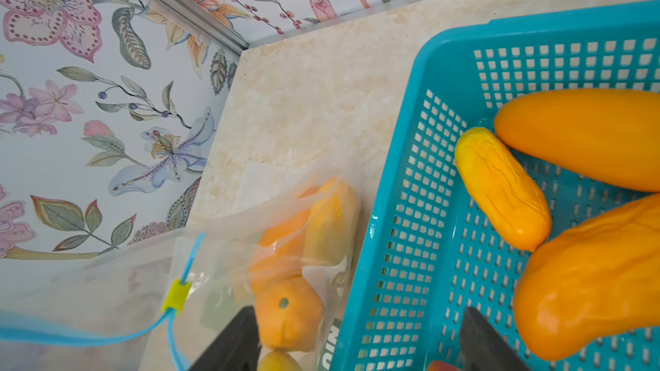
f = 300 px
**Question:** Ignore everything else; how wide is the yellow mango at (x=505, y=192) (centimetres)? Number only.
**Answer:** 4.8

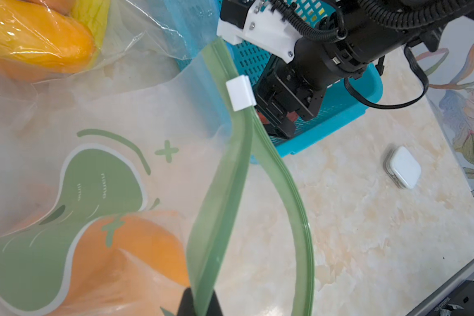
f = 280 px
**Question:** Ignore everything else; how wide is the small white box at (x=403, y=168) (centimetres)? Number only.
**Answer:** 6.8

